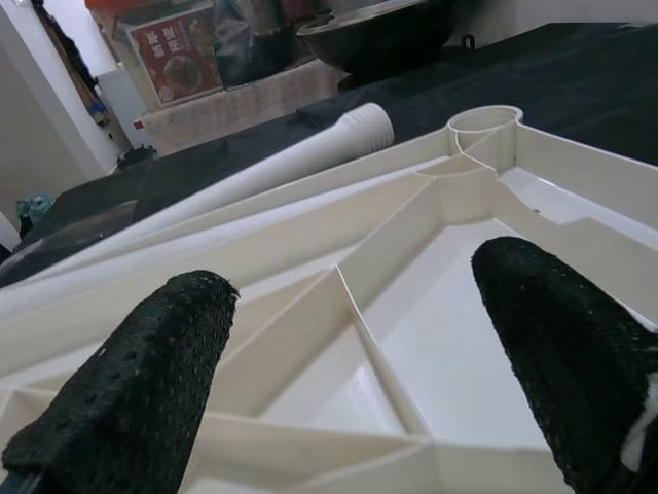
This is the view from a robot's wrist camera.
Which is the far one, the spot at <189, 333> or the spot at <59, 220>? the spot at <59, 220>
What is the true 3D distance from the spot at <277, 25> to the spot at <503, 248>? 1.03 m
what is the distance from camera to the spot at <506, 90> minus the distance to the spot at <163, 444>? 0.37 m
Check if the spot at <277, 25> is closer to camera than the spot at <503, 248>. no
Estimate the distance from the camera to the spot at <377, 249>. 0.22 m
